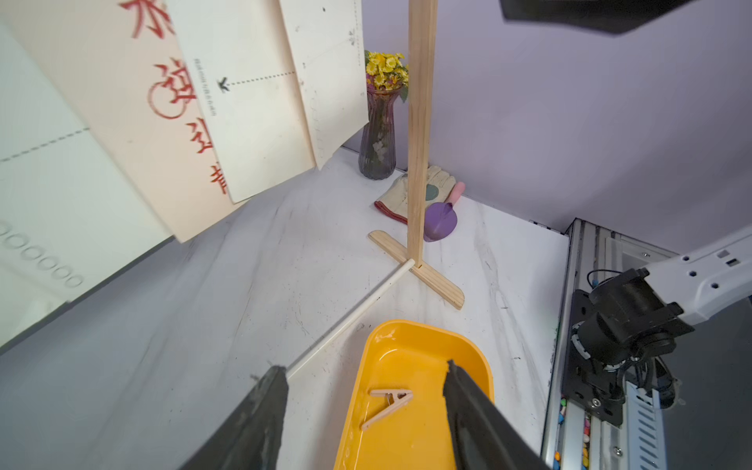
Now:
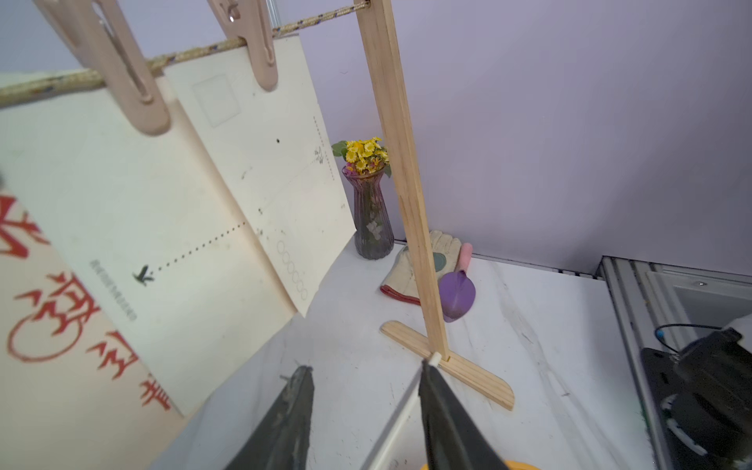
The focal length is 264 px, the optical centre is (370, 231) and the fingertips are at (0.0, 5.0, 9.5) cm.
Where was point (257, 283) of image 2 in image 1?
[290, 128]
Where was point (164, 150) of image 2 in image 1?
out of view
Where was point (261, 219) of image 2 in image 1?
[303, 72]
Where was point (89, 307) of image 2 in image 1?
[190, 93]
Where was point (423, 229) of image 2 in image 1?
[424, 141]
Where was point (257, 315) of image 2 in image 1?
[288, 153]
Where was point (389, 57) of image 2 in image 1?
out of view
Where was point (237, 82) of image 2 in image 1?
out of view
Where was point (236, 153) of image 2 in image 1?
[296, 7]
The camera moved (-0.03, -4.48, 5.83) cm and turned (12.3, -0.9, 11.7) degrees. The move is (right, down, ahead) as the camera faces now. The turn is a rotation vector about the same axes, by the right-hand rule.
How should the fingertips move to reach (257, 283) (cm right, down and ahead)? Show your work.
Match in image 1: (290, 128)
Lens distortion: small, but non-square pixels can throw off triangulation
Depth ≈ 15.5 cm
Right of the camera ≈ -6.6 cm
Down from the camera ≈ 2.9 cm
From the fingertips = (right, down, depth) - fingertips = (-6.6, 2.9, 15.5) - (0.0, 5.0, 9.5) = (-6.6, -2.1, 6.0) cm
Between the fingers? no
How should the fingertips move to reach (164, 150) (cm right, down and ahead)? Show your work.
Match in image 1: out of view, so can't triangulate
Depth ≈ 11.0 cm
Right of the camera ≈ -8.6 cm
Down from the camera ≈ -3.2 cm
From the fingertips = (right, down, depth) - fingertips = (-8.6, -3.2, 11.0) - (0.0, 5.0, 9.5) = (-8.6, -8.2, 1.5) cm
Between the fingers? no
